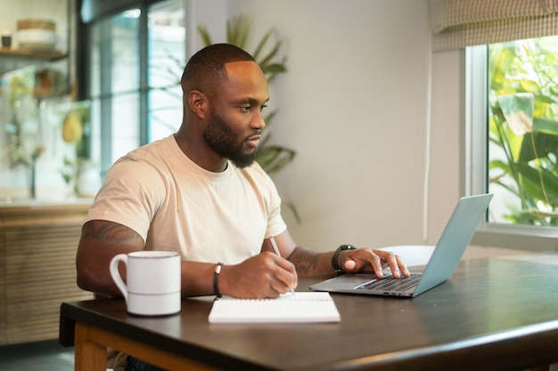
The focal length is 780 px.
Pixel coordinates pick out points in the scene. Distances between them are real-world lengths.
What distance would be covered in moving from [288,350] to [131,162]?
0.93 m

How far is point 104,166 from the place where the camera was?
155 inches

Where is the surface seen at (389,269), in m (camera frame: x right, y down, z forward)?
(0.29, 0.22, 2.08)

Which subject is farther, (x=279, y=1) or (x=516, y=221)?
(x=279, y=1)

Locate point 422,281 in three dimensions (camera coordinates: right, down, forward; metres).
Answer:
(0.31, 0.20, 1.65)

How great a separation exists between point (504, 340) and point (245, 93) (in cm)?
103

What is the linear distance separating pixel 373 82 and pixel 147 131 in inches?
51.4

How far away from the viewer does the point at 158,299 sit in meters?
1.40

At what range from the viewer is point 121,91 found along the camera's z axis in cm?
409

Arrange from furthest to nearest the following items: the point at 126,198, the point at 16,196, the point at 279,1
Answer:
the point at 279,1, the point at 16,196, the point at 126,198

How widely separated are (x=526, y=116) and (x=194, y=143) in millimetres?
1589

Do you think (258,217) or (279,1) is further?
(279,1)

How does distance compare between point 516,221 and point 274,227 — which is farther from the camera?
point 516,221

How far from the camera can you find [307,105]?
4117 millimetres

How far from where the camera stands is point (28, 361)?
12.3ft

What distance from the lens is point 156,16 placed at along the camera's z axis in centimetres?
436

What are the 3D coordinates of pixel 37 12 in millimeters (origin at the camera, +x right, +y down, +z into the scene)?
(-1148, -828, 3717)

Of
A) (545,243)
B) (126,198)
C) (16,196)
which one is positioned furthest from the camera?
(16,196)

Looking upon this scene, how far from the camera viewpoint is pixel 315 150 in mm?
4051

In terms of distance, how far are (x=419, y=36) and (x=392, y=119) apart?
1.30 feet

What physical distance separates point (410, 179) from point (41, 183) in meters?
1.72

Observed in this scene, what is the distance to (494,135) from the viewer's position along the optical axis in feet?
10.7

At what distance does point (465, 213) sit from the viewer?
1.69 metres
